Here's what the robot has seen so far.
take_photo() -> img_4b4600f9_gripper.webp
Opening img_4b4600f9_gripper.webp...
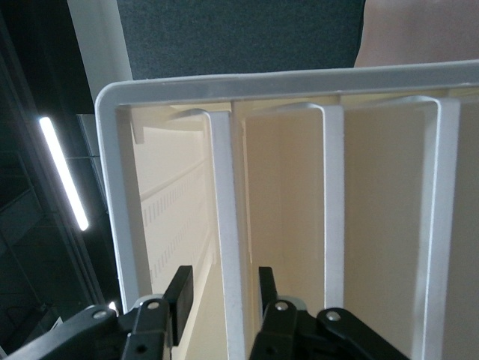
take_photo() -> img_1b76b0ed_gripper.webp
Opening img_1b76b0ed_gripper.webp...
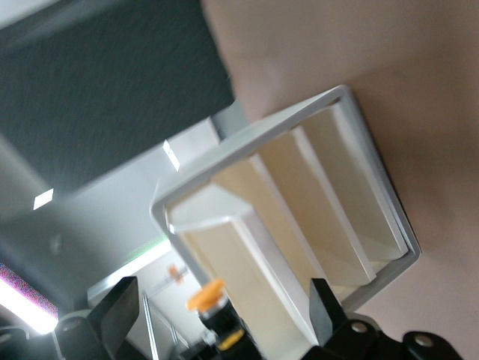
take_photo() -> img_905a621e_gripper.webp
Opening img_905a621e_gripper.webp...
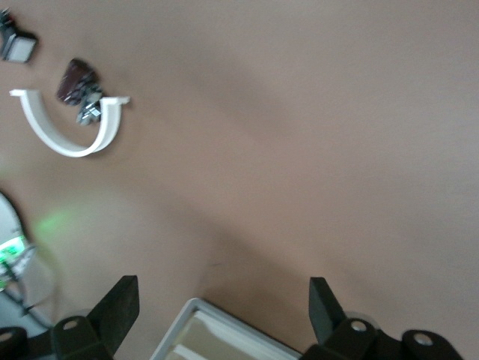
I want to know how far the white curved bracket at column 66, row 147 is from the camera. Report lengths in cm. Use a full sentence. The range from the camera to the white curved bracket at column 66, row 147 is 44.5 cm.
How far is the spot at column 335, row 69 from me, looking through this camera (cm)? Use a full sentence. The depth of the spot at column 335, row 69 is 29.7 cm.
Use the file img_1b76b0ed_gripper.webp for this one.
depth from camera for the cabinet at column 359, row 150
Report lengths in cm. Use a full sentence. From the lens, the cabinet at column 359, row 150 is about 39.8 cm away.
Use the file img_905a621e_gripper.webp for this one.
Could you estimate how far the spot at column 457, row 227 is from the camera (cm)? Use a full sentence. Looking through the camera, the spot at column 457, row 227 is about 31.1 cm away.
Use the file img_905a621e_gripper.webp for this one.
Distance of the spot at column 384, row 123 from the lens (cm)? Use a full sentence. Measured from the camera, the spot at column 384, row 123 is 30.0 cm away.
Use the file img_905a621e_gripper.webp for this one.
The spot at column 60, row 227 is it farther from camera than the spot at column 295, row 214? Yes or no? Yes
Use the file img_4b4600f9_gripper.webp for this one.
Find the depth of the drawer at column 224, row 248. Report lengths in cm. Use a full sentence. The z-distance from the camera to the drawer at column 224, row 248 is 17.4 cm.
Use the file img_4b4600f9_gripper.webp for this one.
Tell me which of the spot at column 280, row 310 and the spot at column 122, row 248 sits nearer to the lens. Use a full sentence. In the depth comparison of the spot at column 280, row 310 and the spot at column 122, row 248, the closer one is the spot at column 280, row 310.
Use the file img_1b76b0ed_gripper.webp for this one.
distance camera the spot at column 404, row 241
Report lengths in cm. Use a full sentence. The spot at column 404, row 241 lies at roughly 43.6 cm from the camera.
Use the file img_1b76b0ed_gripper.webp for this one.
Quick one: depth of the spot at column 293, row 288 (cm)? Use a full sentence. The image puts the spot at column 293, row 288 at a depth of 21.4 cm.
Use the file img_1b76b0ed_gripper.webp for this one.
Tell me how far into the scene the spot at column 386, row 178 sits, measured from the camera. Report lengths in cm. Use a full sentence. The distance from the camera to the spot at column 386, row 178 comes out to 40.8 cm.
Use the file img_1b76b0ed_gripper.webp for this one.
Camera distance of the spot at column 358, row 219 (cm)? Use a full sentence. The spot at column 358, row 219 appears at a camera distance of 47.9 cm.
